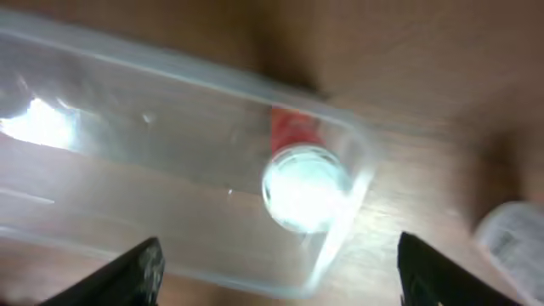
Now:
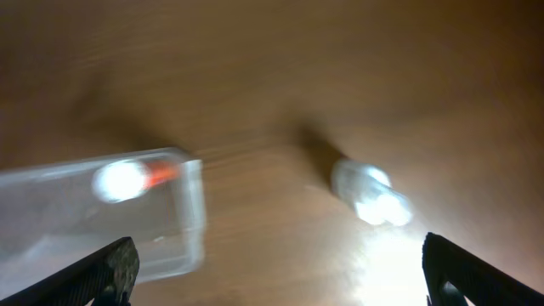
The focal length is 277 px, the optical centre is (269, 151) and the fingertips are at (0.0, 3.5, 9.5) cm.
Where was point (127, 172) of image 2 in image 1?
[314, 174]
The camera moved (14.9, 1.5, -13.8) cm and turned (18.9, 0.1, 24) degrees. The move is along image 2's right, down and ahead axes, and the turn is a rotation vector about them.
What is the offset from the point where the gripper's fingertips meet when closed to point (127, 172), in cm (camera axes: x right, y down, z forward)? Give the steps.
Same point in image 1: (314, 174)
Lens distortion: small
With the camera's turn undone = (314, 174) rotated by (-18.9, -0.1, -24) degrees = (343, 247)
Shift in x = 343 - 127 = 216 px
Pixels from centre = 343 - 269 = 74 px
Depth = (focal length * move right - pixels from centre * move ahead) / shift = (277 * 14.9 - 74 * (-13.8)) / 216 = (4127.3 - (-1021.2)) / 216 = 5148.5 / 216 = 23.8 cm
Right of the camera = (x - centre x) * depth / focal length = (127 - 269) * 23.8 / 277 = -12.2 cm
Down from the camera = (y - centre y) * depth / focal length = (172 - 151) * 23.8 / 277 = 1.8 cm
From the fingertips = (right, down, depth) - fingertips = (-12.2, 1.8, 23.8) - (0.0, 3.5, 9.5) = (-12.2, -1.7, 14.3) cm
Between the fingers? no
